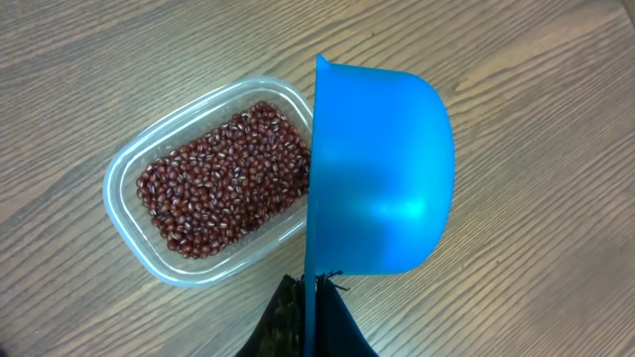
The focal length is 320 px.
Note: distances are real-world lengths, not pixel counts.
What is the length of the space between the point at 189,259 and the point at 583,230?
1.415ft

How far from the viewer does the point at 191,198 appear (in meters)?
0.26

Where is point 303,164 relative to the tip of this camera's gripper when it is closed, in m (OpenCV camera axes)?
(-0.009, -0.046, 0.173)

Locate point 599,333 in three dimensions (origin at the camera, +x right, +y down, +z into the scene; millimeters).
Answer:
(334, 183, 374)

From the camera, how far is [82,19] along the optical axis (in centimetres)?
27.7

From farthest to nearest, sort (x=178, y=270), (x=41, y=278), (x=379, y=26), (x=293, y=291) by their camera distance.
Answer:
(x=379, y=26)
(x=41, y=278)
(x=178, y=270)
(x=293, y=291)

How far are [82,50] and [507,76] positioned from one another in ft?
1.39

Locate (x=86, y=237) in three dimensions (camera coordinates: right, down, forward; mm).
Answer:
(-196, 52, 274)

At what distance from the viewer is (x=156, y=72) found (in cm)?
28.7

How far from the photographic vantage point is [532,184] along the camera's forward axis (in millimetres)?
360

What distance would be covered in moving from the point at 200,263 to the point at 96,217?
111 mm

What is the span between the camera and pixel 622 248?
383 millimetres

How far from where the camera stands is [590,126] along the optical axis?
0.38 metres

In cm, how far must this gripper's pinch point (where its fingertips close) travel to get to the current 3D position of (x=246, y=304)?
22.9

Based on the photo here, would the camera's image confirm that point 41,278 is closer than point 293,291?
No

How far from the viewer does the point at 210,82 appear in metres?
0.30

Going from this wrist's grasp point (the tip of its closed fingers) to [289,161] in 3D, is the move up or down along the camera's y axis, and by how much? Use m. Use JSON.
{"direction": "up", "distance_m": 0.048}

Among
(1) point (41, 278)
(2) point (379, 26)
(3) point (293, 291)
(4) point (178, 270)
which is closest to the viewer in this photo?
(3) point (293, 291)

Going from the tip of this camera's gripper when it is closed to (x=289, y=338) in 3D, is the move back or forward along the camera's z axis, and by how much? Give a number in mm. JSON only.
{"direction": "back", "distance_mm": 35}

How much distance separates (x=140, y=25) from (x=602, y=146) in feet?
1.70

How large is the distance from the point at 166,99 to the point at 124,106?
35 millimetres

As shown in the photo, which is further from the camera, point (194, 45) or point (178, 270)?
point (194, 45)

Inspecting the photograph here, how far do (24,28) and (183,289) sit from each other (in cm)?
25.9

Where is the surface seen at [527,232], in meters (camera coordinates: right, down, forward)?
(0.239, 0.062, 0.358)

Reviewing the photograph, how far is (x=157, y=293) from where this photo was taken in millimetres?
284

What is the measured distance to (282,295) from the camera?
0.254 feet

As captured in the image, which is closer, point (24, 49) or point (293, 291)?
point (293, 291)
